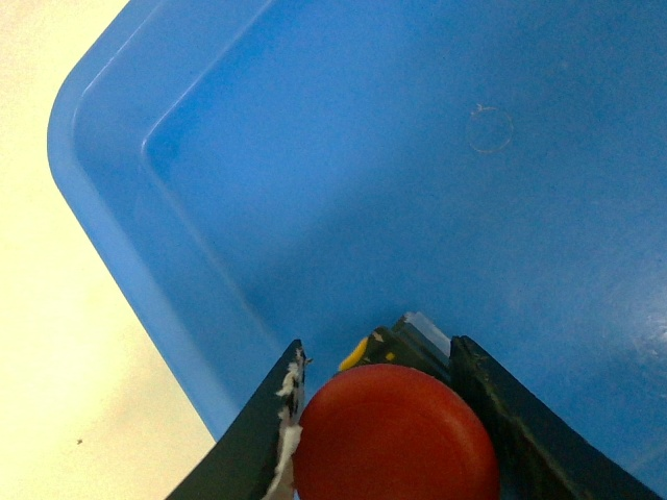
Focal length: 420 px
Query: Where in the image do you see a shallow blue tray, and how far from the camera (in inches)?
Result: <116, 224>, 6.2 inches
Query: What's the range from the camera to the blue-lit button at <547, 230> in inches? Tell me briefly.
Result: No blue-lit button in view, so I can't say.
